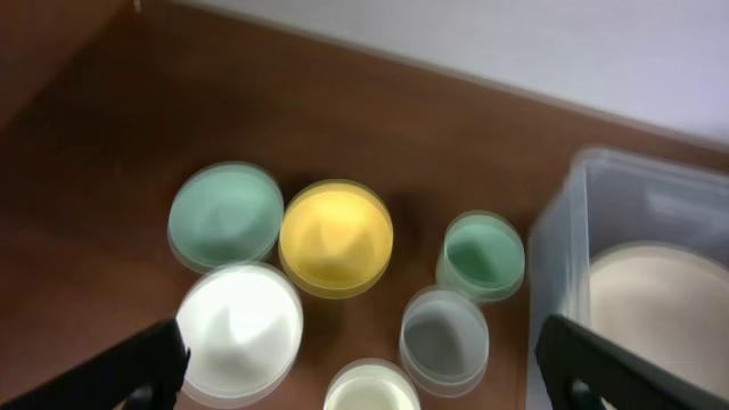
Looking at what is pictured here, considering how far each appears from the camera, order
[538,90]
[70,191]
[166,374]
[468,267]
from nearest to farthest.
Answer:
1. [166,374]
2. [468,267]
3. [70,191]
4. [538,90]

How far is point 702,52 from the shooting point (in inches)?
17.15

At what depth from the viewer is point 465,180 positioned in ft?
1.607

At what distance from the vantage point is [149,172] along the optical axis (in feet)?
1.529

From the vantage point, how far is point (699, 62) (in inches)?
17.46

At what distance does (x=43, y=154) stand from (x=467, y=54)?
23.02 inches

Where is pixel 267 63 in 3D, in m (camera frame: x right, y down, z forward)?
(-0.152, -0.219, 0.565)

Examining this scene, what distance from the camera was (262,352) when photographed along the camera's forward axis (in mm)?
376

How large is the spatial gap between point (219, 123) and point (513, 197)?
40.8 centimetres

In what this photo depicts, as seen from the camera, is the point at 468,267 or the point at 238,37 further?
the point at 238,37

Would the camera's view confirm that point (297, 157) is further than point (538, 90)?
No

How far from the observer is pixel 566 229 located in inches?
13.48

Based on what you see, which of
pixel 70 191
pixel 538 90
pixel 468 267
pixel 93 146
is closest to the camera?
pixel 468 267

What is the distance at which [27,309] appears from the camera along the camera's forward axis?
0.382m

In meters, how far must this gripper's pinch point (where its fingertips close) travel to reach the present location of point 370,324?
0.317

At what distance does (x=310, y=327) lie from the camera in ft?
1.287

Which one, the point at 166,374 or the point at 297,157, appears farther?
the point at 297,157

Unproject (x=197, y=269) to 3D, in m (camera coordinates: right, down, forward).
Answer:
(-0.188, 0.071, 0.412)

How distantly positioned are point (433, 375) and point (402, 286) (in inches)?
3.94

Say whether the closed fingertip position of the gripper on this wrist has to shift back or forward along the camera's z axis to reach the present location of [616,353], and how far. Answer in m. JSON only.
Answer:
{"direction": "back", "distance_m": 0.025}

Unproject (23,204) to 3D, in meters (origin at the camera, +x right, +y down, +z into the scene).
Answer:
(-0.408, -0.002, 0.436)

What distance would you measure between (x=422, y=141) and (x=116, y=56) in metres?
0.476

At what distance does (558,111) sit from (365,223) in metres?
0.358

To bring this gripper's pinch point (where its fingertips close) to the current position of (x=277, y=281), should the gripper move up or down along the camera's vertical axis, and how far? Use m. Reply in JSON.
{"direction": "down", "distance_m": 0.041}

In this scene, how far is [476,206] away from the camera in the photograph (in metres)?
0.472

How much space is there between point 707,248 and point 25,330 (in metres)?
0.730

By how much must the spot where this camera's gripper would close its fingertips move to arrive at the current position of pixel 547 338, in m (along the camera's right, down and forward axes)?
(0.046, -0.001, -0.004)
